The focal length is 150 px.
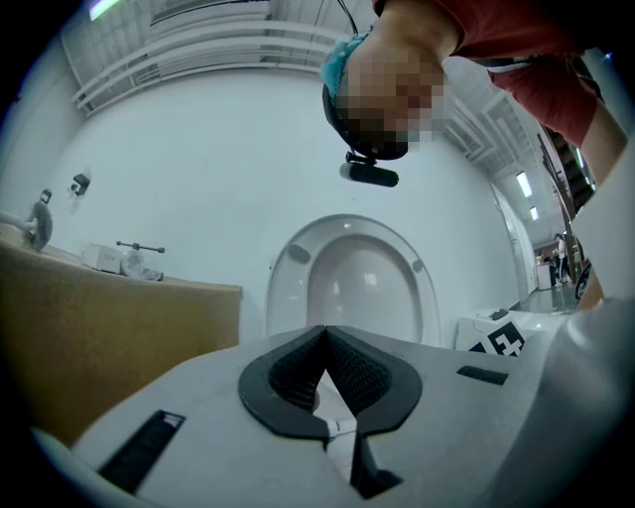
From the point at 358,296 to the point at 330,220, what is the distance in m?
0.158

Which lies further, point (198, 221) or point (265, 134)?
point (265, 134)

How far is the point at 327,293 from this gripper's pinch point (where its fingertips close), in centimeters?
14.2

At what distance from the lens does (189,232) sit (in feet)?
1.363

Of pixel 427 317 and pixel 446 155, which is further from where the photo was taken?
pixel 446 155

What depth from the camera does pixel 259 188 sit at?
20.68 inches

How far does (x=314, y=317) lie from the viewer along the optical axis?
0.756 ft

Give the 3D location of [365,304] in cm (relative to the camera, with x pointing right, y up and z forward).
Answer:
(8.2, -9.4, 26.2)

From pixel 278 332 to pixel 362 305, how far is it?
15.2cm

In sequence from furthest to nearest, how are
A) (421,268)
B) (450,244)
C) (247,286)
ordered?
(450,244) → (247,286) → (421,268)

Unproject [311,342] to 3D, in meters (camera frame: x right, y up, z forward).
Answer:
(-0.006, -0.057, 0.086)

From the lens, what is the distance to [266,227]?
0.492 m

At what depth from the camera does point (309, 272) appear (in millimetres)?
250

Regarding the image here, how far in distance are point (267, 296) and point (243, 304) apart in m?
0.263

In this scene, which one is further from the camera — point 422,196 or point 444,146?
point 444,146

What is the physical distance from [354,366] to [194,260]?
541mm

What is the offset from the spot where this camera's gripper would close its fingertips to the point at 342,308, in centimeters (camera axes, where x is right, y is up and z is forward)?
(3.0, -4.2, 13.9)

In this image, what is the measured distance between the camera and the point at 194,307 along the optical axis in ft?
0.544

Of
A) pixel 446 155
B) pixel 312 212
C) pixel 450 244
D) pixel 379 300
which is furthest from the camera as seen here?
pixel 446 155

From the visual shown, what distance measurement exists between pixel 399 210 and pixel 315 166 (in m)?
0.459

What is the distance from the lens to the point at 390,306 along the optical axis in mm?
270

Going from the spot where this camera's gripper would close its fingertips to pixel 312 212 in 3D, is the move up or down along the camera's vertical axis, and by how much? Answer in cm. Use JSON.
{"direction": "up", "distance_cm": 20.5}

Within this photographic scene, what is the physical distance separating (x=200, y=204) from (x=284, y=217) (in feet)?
1.053

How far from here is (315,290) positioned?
0.807ft

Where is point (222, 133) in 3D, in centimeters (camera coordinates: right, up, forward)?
(-49.9, 61.0, 55.8)

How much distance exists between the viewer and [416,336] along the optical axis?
0.841 ft

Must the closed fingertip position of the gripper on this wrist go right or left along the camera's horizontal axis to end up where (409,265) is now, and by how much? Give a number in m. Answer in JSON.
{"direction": "right", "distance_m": 0.190}
